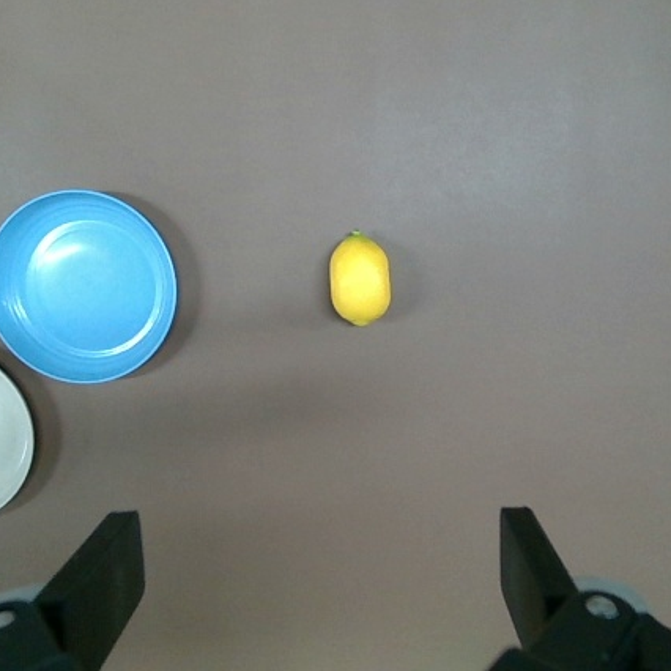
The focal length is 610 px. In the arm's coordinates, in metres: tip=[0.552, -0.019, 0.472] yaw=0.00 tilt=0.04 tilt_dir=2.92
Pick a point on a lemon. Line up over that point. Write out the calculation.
Lemon: at (361, 270)
Going straight down, the gripper lands at: (364, 310)
Error right in the image ≈ -0.002 m
Error up in the image ≈ 0.039 m
Image right, in the arm's axes = (cos(yaw), sin(yaw)) = (cos(0.00), sin(0.00)) = (1.000, 0.000)
Image up, in the arm's axes = (-sin(yaw), cos(yaw)) = (0.000, 1.000)
Move = error right × image right + error up × image up = -0.002 × (1.000, 0.000) + 0.039 × (0.000, 1.000) = (-0.002, 0.039) m
Goal = tip + move = (0.552, -0.019) + (-0.002, 0.039) = (0.550, 0.020) m
Length of the move = √((-0.002)² + 0.039²) = 0.039 m
Already lined up (within 0.02 m)? 0.039 ≥ 0.02, so no
